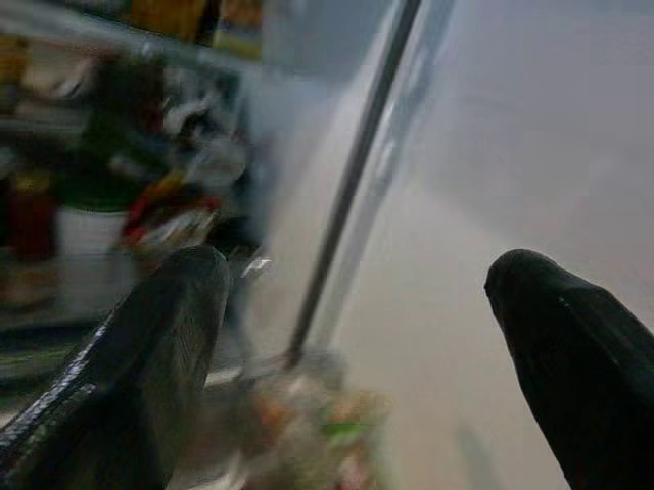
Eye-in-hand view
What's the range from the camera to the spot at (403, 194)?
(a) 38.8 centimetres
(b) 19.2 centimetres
(a)
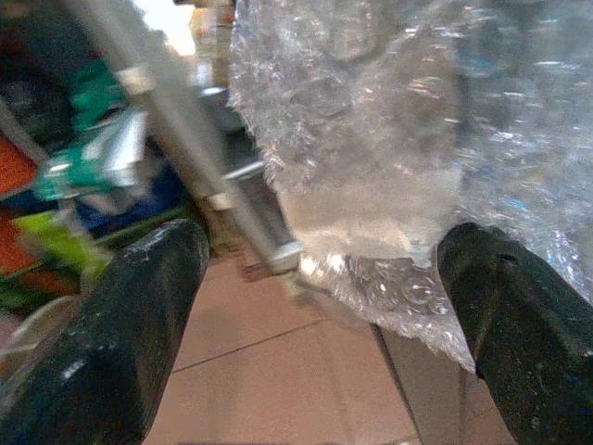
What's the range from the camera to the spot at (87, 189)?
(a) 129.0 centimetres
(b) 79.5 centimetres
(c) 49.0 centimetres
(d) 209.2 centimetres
(b)
